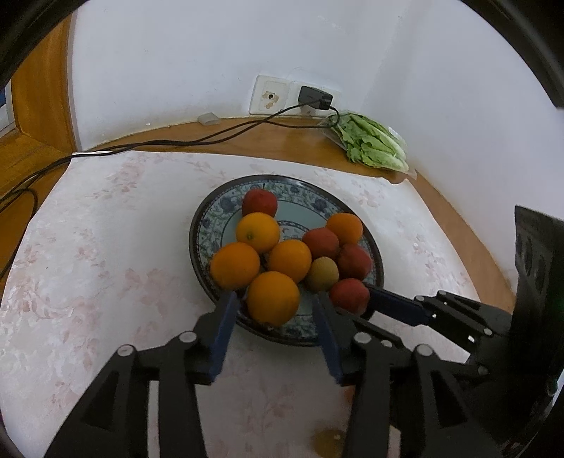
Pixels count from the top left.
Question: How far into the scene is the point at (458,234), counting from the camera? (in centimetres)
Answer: Somewhere near 35.7 cm.

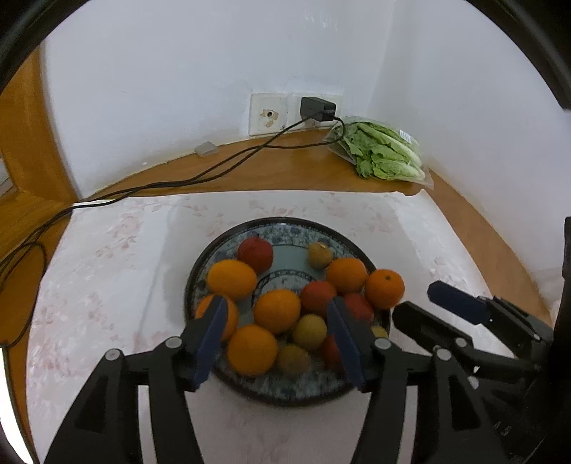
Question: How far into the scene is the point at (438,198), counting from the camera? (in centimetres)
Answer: Somewhere near 36.9 cm.

